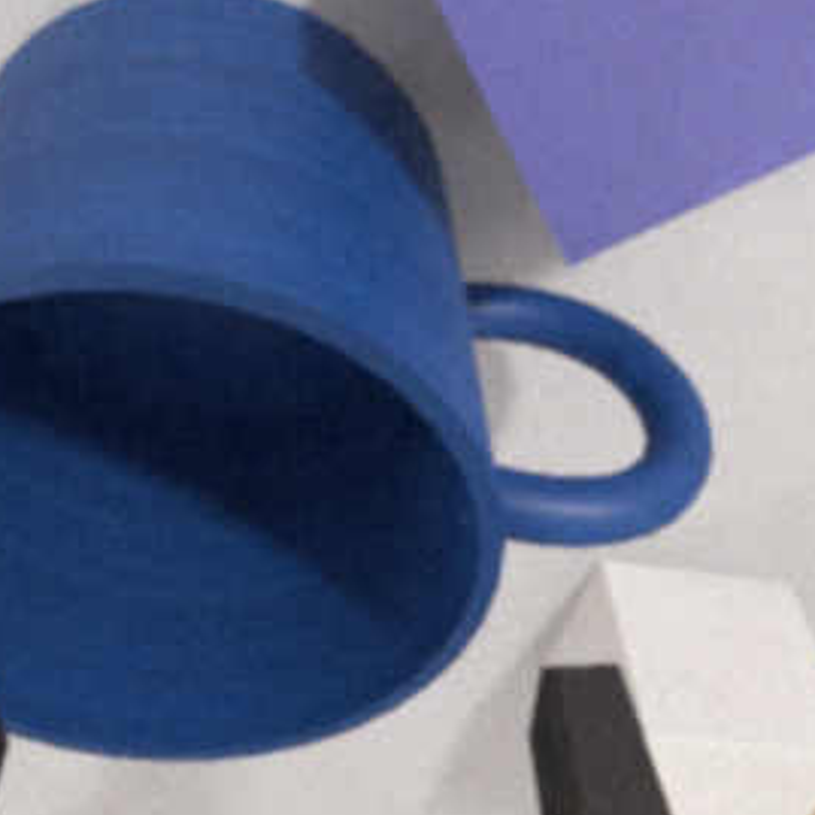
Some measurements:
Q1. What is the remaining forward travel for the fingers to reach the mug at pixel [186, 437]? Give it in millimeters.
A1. 81 millimeters.

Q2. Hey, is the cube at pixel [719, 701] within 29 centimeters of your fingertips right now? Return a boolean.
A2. True

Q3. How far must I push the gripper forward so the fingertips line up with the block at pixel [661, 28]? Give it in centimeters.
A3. 5 centimeters.

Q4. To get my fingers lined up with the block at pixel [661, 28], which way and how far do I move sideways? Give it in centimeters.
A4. Right by 5 centimeters.

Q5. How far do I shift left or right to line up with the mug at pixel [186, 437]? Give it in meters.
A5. Left by 0.02 meters.

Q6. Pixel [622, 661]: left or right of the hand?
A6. Right.

